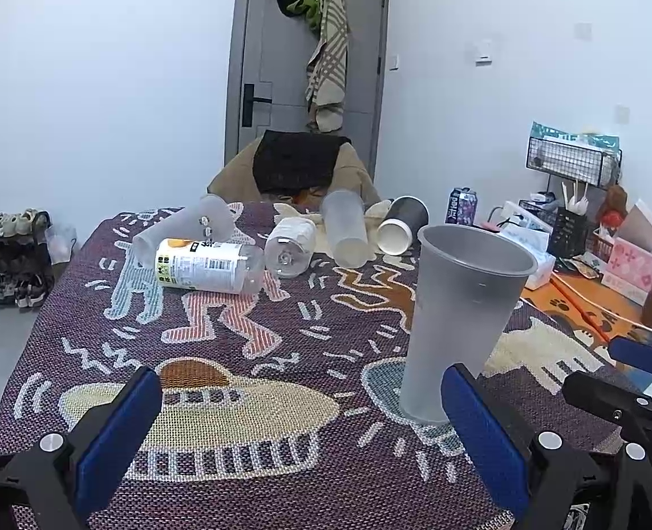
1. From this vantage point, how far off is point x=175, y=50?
about 144.2 cm
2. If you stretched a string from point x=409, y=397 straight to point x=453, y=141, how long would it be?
about 141.2 cm
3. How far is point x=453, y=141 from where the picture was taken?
about 141.5 cm
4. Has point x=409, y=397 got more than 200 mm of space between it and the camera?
yep
